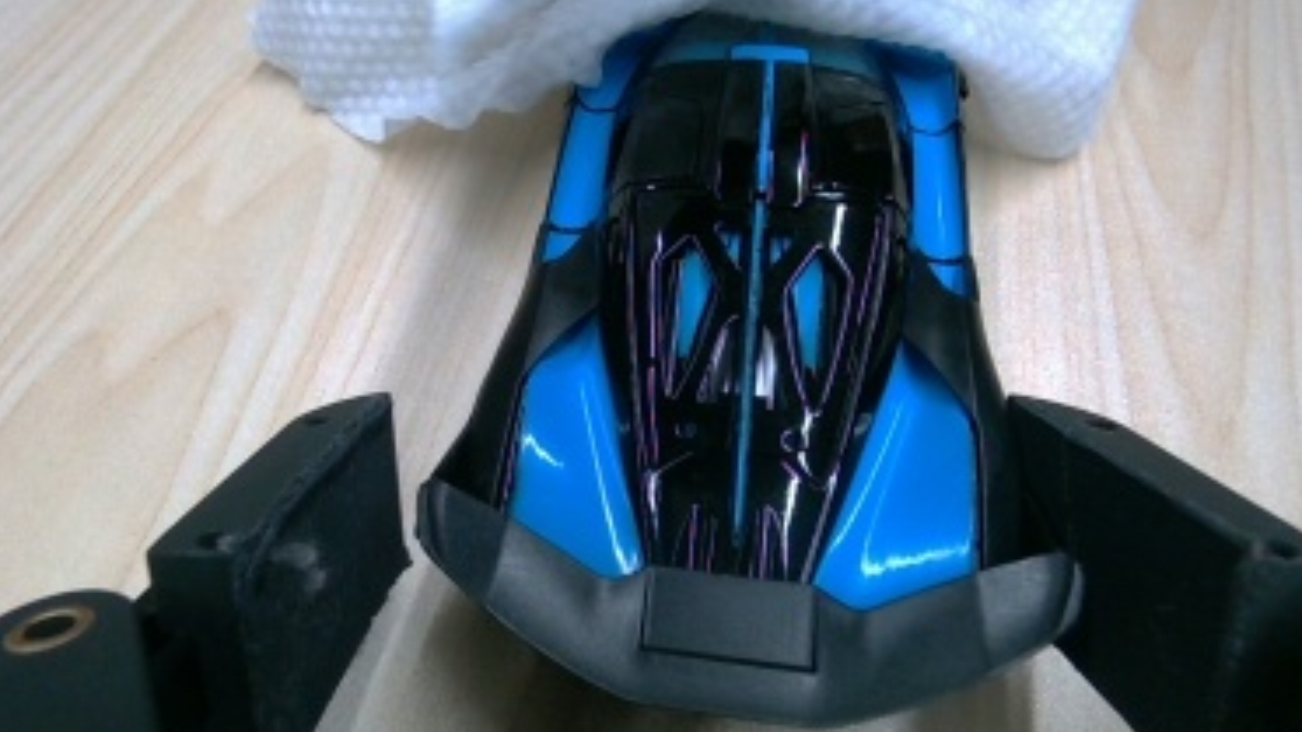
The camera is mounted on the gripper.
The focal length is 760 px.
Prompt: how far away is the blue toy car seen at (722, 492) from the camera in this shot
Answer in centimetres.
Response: 8.6 cm, roughly.

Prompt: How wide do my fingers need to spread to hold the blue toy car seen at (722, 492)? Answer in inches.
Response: I'd put it at 2.4 in.

